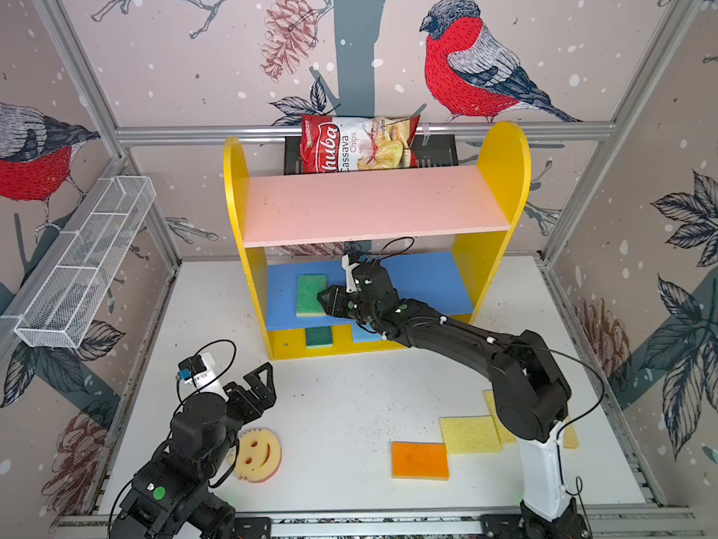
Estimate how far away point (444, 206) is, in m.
0.764
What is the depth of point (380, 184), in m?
0.802
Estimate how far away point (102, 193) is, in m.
0.870
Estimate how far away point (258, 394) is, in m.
0.651
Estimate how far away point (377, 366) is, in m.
0.989
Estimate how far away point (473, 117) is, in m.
0.950
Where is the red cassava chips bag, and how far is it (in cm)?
(330, 145), 88.3 cm
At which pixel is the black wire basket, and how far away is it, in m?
(433, 149), 0.950 m
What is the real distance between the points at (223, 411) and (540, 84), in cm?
95.2
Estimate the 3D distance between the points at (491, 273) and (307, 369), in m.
0.494
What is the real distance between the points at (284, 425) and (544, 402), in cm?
56.1
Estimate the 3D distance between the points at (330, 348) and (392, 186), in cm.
44.0
